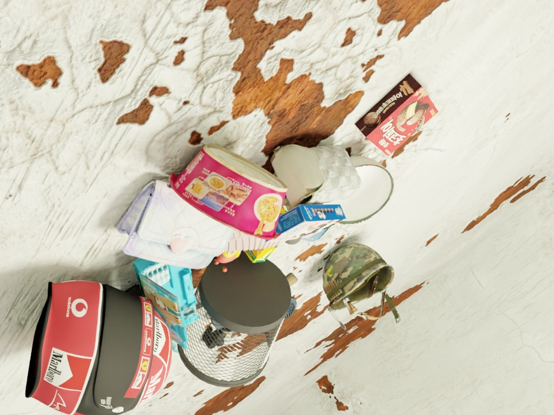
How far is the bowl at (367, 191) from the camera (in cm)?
119.2
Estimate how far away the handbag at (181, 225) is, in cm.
91.4
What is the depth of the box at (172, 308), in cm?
105.0
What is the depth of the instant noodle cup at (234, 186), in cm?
86.6
